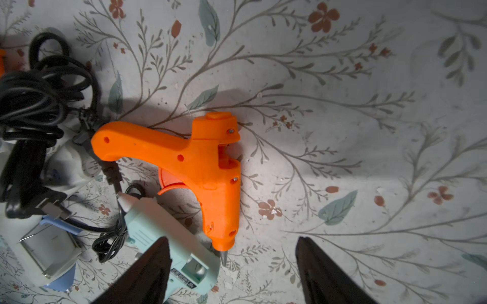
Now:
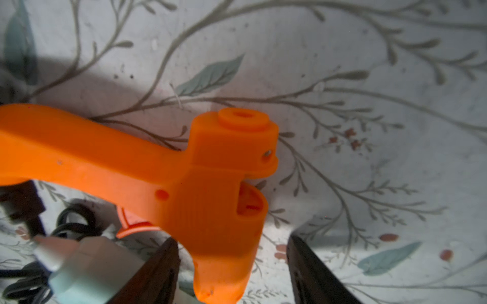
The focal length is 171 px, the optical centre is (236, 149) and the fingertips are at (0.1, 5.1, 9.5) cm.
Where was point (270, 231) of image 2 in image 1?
[252, 192]
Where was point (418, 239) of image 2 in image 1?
[353, 189]
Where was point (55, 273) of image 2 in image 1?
[127, 212]
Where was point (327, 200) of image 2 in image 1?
[282, 164]
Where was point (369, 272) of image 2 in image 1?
[329, 221]
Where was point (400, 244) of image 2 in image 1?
[342, 194]
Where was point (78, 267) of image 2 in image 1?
[138, 209]
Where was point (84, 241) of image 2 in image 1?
[141, 198]
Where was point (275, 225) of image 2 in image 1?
[254, 187]
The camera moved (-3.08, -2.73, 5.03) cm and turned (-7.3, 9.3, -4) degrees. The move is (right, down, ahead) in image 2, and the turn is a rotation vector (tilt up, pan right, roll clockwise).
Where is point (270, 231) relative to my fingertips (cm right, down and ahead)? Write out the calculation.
Match in image 1: (252, 192)
Lens distortion: small
With the camera's turn undone = (252, 192) rotated by (7.3, -9.3, 4) degrees = (222, 169)
Shift in y = 169 - 231 = -62 px
Pixels from centre = 169 - 149 = 20 px
Depth = (focal length * move down - pixels from centre * move ahead) / shift = (171 * (-2.73) - 20 * 5.03) / (-62) = (-466.83 - 100.6) / (-62) = -567.43 / (-62) = 9.2 cm
Right of the camera ~ 1.9 cm
Down from the camera ~ 4.2 cm
From the fingertips = (right, down, depth) - fingertips = (1.9, 4.2, 9.2) - (0.1, 5.1, 9.5) = (1.8, -0.9, -0.3) cm
Is that point where the fingertips would close? yes
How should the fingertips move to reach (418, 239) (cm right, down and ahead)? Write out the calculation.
Match in image 1: (353, 189)
Lens distortion: small
With the camera's turn undone = (353, 189) rotated by (7.3, -9.3, 4) degrees = (312, 170)
Shift in x = 312 - 418 = -106 px
Pixels from centre = 312 - 236 = 76 px
Depth = (focal length * move right - pixels from centre * move ahead) / shift = (171 * (-3.08) - 76 * 5.03) / (-106) = (-526.68 - 382.28) / (-106) = -908.96 / (-106) = 8.6 cm
Right of the camera ~ 9.2 cm
Down from the camera ~ 4.3 cm
From the fingertips = (right, down, depth) - fingertips = (9.2, 4.3, 8.6) - (0.1, 5.1, 9.5) = (9.1, -0.8, -0.9) cm
Is that point where the fingertips would close? no
